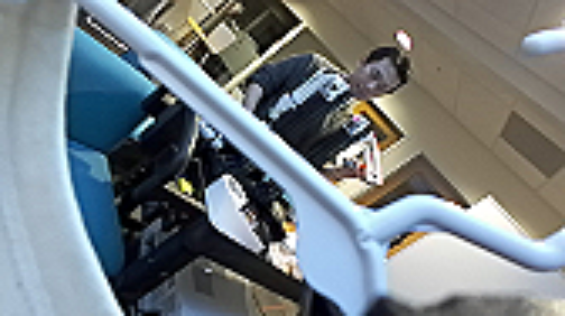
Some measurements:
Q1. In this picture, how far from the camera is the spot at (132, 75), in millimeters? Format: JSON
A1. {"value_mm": 1010}

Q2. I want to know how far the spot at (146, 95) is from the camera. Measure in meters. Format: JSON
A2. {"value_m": 1.054}

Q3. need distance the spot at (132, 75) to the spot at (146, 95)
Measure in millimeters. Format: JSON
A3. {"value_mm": 77}

